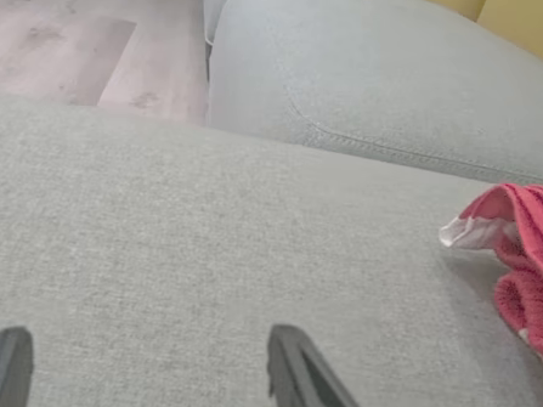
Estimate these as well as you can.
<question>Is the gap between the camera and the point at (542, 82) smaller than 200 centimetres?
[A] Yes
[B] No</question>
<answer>A</answer>
